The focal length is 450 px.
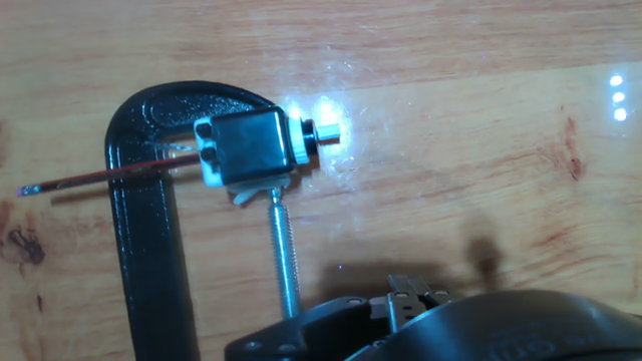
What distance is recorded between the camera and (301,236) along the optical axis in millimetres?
368

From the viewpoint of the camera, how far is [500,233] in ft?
1.209

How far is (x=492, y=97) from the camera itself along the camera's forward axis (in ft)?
1.217

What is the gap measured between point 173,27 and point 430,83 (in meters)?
0.215

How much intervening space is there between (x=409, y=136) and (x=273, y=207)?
0.408 feet

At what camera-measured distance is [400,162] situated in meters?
0.370

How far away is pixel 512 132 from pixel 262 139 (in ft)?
0.687

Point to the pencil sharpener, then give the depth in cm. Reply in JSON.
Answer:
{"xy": [251, 145], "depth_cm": 28.6}

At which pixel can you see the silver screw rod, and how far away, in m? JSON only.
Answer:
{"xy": [286, 262], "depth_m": 0.360}

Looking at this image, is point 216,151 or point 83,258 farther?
point 83,258

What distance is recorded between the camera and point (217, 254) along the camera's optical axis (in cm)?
36.7

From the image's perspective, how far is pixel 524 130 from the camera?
1.216 feet

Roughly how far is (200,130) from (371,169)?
0.150 meters

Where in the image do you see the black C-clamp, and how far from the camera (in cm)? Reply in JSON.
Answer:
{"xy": [150, 250], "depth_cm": 35.6}

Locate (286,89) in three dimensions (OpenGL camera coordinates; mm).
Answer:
(-33, 76, -371)

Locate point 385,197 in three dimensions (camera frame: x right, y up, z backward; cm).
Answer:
(4.8, -1.2, -36.9)

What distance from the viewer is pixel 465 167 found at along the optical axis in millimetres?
370

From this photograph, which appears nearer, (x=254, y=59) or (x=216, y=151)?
(x=216, y=151)

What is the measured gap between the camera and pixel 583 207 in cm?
37.0
